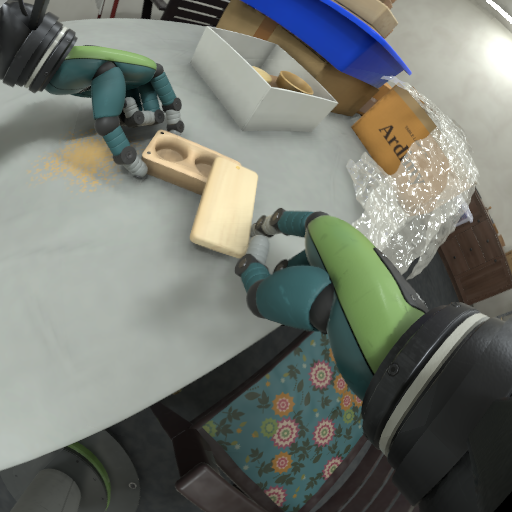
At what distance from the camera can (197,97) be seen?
31.1cm

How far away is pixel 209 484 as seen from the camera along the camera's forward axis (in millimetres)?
236

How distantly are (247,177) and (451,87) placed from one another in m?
3.626

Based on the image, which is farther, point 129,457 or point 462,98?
point 462,98

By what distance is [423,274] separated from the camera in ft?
6.810

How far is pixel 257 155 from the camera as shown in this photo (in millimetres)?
316

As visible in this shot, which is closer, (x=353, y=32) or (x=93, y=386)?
(x=93, y=386)

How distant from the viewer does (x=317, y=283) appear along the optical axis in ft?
0.320

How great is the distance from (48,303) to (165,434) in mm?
823

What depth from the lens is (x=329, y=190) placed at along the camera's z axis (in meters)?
0.366

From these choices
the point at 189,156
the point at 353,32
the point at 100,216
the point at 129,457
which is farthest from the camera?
the point at 129,457

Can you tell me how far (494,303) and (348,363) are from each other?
13.352 feet

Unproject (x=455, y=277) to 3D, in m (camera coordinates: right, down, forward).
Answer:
(2.491, 0.268, 2.428)

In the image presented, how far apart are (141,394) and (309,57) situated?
55.0 centimetres

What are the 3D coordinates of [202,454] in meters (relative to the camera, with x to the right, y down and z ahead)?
(-0.086, 0.319, 0.307)

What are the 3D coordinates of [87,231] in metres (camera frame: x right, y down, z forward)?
(-0.140, -0.020, 0.176)

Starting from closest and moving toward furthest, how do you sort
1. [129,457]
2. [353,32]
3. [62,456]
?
[353,32] → [62,456] → [129,457]

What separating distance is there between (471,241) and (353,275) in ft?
10.615

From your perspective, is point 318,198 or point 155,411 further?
point 155,411

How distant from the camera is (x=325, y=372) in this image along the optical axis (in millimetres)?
587

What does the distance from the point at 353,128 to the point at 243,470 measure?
840 mm

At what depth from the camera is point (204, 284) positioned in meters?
0.211

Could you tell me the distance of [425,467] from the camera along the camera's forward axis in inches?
1.28
